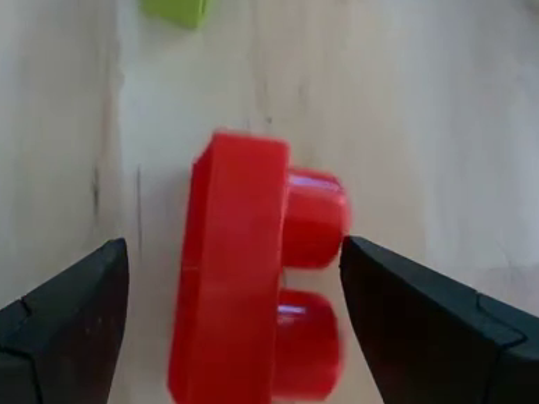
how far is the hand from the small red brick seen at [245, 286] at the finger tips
10 millimeters

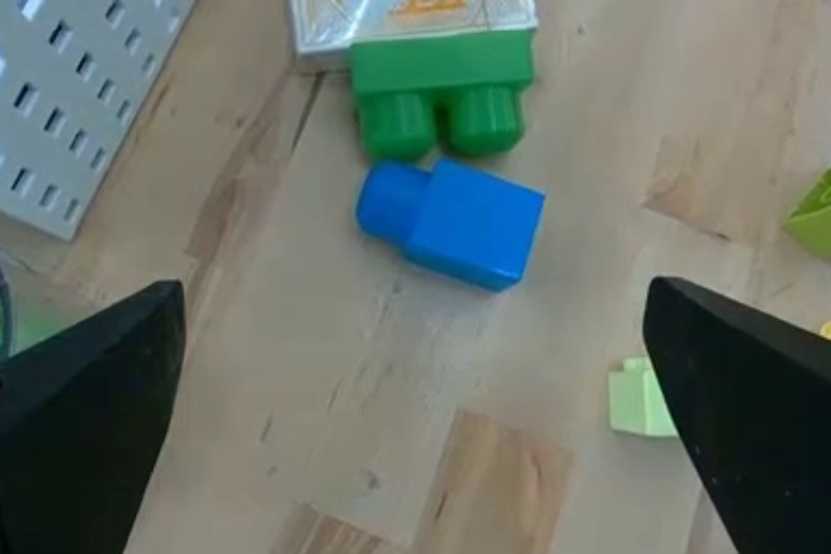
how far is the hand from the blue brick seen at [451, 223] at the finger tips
121 millimeters

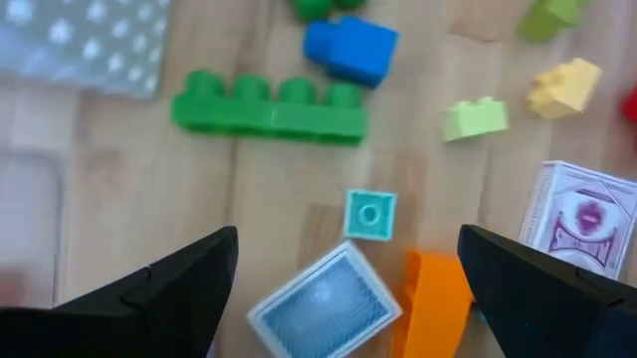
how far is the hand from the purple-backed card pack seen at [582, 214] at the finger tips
210 millimeters

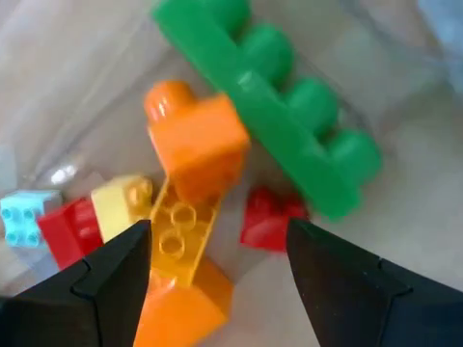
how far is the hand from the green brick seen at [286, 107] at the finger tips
65 millimeters

